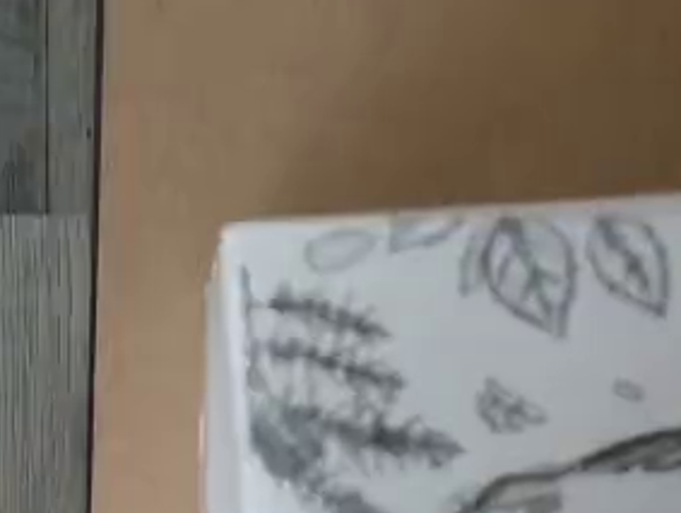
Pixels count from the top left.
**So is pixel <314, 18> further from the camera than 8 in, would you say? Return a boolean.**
True

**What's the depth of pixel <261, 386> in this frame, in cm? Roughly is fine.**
Pixel <261, 386> sits about 11 cm away.

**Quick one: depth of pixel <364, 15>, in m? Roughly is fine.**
Close to 0.30 m.

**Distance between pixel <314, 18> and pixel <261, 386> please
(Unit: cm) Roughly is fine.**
Close to 20 cm.

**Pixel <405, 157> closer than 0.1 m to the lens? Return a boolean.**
False

